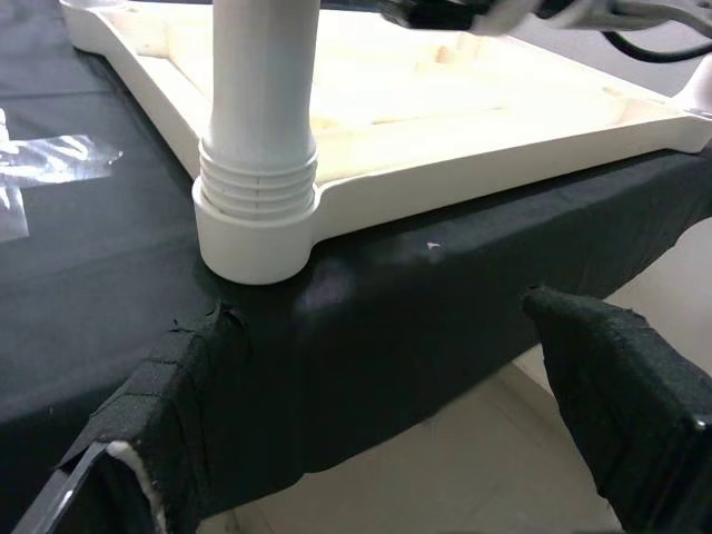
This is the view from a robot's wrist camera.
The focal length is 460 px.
1. So how far is the spot at pixel <226, 258> from the spot at pixel <384, 422>? I need it in inches. A rough figure will do. Leave out the unit.
4
2. Pick the nearer of the spot at pixel <220, 25> and the spot at pixel <226, 258>.
spot at pixel <220, 25>
3. Does the spot at pixel <146, 236> fall at a range of less than 18 inches from the camera? Write 1 for yes and 0 for no.
1
